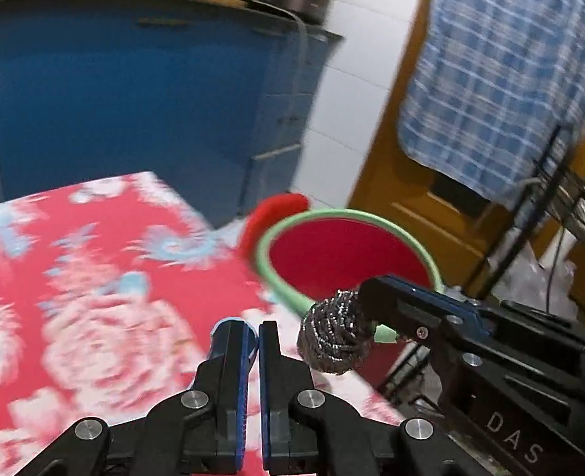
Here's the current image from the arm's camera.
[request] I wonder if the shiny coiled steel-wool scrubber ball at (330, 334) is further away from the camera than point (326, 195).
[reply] no
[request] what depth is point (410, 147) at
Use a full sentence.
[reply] Point (410, 147) sits 115.1 cm from the camera.
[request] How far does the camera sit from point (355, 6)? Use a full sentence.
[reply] In this image, the depth of point (355, 6) is roughly 110.4 cm.
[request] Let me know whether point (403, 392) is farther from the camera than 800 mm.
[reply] no
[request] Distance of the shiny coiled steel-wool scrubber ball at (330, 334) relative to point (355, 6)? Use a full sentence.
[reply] Taking depth into account, point (355, 6) and the shiny coiled steel-wool scrubber ball at (330, 334) are 136.4 cm apart.
